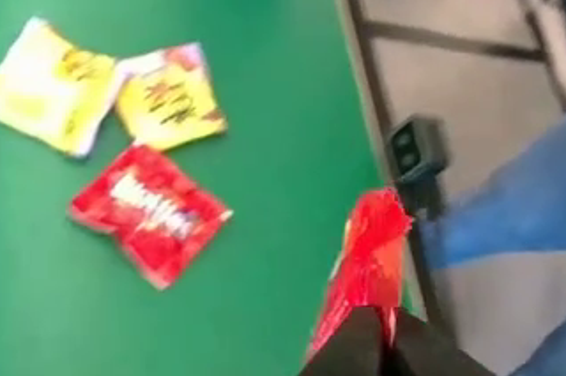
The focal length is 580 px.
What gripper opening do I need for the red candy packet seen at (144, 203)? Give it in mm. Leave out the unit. 82
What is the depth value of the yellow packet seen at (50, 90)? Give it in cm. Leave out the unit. 38.3
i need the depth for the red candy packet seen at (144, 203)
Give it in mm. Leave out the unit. 384
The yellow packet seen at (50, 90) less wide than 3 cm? no
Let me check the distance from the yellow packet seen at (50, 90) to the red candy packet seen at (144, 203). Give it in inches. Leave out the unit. 3.9
